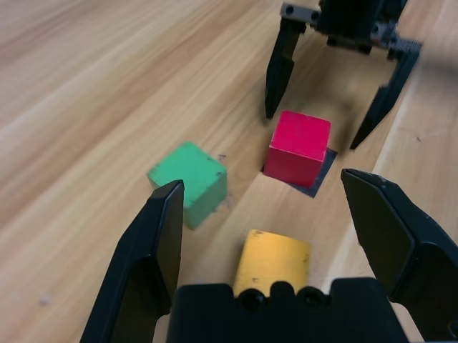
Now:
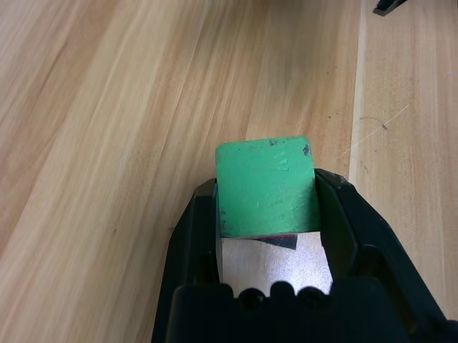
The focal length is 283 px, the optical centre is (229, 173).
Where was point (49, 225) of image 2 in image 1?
[139, 130]
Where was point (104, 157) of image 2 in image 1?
[191, 102]
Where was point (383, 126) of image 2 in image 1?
[418, 138]
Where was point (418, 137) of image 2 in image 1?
[450, 154]
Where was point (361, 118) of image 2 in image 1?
[398, 128]
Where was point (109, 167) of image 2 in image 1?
[192, 109]
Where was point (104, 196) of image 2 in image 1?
[182, 124]
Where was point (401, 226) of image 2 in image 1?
hidden
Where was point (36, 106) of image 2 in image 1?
[159, 64]
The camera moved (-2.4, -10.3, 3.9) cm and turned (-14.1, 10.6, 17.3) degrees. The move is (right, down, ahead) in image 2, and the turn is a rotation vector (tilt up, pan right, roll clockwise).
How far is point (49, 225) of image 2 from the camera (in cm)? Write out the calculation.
Same point in image 1: (139, 130)
Lens distortion: small
With the camera's turn undone = (139, 130) rotated by (14.1, -10.6, -17.3) degrees = (48, 91)
Parallax in y = 91 − 225 = -134 px
Pixels from centre = 91 − 173 = -82 px
Depth = (focal length × move down − pixels from centre × move ahead) ÷ parallax = (283 × (-10.3) − (-82) × 3.9) ÷ (-134) = (-2914.9 − (-319.8)) ÷ (-134) = -2595.1 ÷ (-134) = 19.4 cm
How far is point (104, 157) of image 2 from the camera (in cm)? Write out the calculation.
Same point in image 1: (191, 102)
Lens distortion: small
With the camera's turn undone = (191, 102) rotated by (14.1, -10.6, -17.3) degrees = (95, 42)
Parallax in y = 42 − 157 = -115 px
Pixels from centre = 42 − 173 = -131 px
Depth = (focal length × move down − pixels from centre × move ahead) ÷ parallax = (283 × (-10.3) − (-131) × 3.9) ÷ (-115) = (-2914.9 − (-510.9)) ÷ (-115) = -2404 ÷ (-115) = 20.9 cm
